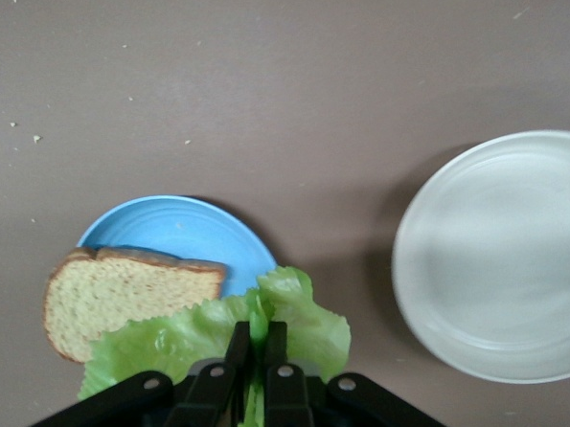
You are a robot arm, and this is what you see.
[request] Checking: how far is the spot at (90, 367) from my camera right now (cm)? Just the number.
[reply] 14.9
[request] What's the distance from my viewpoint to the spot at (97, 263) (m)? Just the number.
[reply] 0.315
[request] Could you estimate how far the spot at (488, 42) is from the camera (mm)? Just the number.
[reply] 277
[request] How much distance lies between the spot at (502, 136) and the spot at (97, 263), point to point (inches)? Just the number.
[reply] 13.7
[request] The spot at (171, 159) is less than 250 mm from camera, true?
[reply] no
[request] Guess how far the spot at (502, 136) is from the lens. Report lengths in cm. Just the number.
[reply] 28.8
